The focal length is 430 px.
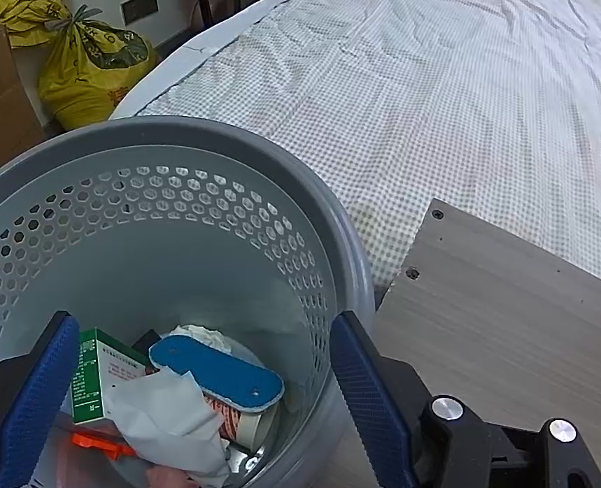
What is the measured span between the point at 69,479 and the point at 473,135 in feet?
1.684

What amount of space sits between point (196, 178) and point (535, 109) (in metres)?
0.471

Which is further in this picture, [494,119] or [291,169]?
[494,119]

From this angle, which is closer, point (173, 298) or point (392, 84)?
point (173, 298)

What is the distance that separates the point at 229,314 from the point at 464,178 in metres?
0.271

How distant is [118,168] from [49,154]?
2.03 inches

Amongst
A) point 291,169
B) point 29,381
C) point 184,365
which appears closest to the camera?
point 29,381

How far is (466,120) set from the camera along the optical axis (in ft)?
1.556

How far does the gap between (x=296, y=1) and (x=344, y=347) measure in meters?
0.710

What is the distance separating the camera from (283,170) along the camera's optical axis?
24.1 cm

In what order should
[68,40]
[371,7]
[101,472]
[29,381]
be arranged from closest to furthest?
[29,381] < [101,472] < [371,7] < [68,40]

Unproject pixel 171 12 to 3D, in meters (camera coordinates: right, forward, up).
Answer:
(-0.470, 1.463, 0.912)

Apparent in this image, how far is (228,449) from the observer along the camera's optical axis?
34.3 centimetres

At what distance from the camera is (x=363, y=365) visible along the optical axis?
9.7cm

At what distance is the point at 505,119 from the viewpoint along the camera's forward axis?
0.481 m

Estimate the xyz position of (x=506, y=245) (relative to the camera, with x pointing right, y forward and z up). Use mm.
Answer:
(131, 249, -3)

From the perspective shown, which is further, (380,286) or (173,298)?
(173,298)

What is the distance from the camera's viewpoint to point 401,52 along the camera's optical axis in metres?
0.570

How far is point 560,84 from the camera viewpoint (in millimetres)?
554

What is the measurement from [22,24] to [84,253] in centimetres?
96.4

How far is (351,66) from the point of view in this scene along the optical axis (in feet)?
1.758

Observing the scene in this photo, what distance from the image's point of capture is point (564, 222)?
0.386 m

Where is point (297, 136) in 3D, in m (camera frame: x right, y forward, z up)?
(-0.002, 0.445, 0.112)
